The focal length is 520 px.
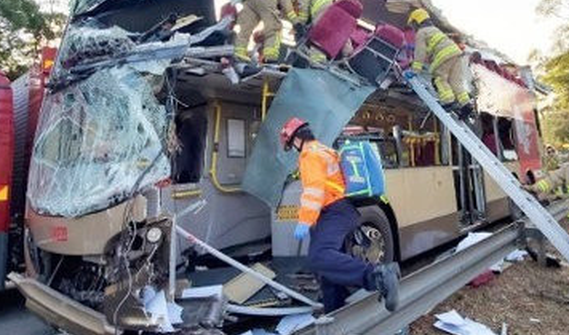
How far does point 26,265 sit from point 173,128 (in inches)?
76.7

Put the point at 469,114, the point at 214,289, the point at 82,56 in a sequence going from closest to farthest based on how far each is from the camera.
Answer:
the point at 214,289 → the point at 82,56 → the point at 469,114

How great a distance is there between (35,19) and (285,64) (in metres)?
15.1

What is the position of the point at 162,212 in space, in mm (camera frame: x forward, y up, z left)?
(3656, -313, 833)

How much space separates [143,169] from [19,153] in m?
2.96

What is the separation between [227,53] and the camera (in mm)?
3968

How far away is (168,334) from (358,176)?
5.65 ft

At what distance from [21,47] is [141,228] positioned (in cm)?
1665

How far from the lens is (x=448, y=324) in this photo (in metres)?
3.92

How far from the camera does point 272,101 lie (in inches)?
189

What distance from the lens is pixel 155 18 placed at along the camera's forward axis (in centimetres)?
512

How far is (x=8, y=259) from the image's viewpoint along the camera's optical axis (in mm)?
5591

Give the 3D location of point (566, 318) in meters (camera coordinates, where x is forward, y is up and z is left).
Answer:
(4.41, -1.33, -2.49)

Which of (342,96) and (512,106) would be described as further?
(512,106)

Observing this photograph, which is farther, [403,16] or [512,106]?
[512,106]

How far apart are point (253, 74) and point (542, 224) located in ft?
10.1

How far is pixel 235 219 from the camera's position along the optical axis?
191 inches

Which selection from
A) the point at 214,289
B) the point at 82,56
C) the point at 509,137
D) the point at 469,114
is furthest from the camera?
the point at 509,137

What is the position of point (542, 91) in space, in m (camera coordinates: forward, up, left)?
(11.86, 1.80, -6.13)

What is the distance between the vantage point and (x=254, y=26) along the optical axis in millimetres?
5106

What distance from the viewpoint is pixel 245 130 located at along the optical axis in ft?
16.8

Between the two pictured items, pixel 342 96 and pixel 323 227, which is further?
pixel 342 96

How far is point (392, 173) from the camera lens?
5.25 metres
